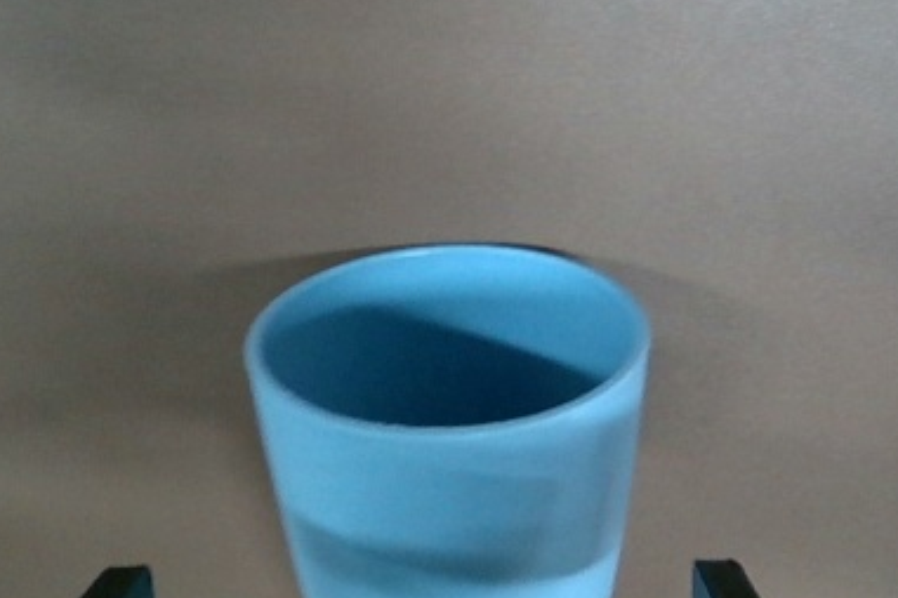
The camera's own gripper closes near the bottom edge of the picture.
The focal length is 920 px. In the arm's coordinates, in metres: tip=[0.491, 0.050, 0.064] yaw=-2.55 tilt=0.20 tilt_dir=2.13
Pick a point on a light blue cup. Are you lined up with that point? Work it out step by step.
Light blue cup: pixel (446, 389)
Spot straight below the gripper: (428, 558)
Gap right in the image ≈ 0.002 m
Gap up in the image ≈ 0.005 m
Image right, in the arm's axes = (cos(yaw), sin(yaw)) = (cos(-2.55), sin(-2.55)) = (-0.830, -0.558)
Image up, in the arm's axes = (-sin(yaw), cos(yaw)) = (0.558, -0.830)
Move = gap right * image right + gap up * image up = 0.002 * (-0.830, -0.558) + 0.005 * (0.558, -0.830) = (0.001, -0.005) m
New position = tip + move = (0.491, 0.050) + (0.001, -0.005) = (0.492, 0.045) m
Length of the move = sqrt(0.001^2 + (-0.005)^2) = 0.005 m
Lined up (within 0.02 m)? 0.005 < 0.02, so yes
